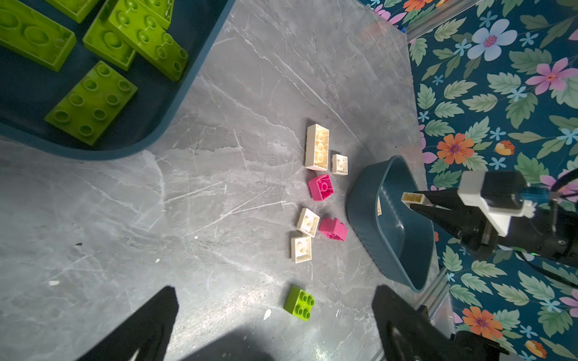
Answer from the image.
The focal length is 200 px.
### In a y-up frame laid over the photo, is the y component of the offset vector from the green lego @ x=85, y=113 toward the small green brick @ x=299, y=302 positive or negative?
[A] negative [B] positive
A

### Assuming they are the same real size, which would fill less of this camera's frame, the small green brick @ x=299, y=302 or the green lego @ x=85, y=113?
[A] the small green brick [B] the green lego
A

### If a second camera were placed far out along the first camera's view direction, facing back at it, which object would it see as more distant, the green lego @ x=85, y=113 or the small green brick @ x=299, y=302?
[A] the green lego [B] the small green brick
A

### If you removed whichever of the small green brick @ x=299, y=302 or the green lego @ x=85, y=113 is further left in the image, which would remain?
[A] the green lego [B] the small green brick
B

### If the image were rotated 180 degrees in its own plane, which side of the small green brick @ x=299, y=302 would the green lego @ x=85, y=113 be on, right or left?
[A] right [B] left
A

